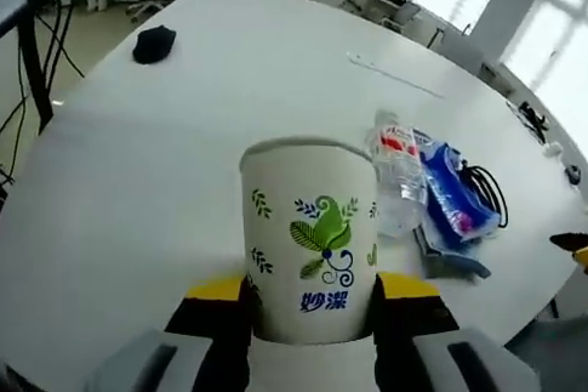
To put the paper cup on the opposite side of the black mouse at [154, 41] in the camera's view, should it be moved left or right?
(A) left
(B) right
A

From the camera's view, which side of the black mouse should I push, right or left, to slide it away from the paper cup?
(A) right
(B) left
A

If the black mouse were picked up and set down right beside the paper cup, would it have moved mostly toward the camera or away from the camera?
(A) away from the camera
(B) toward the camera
B

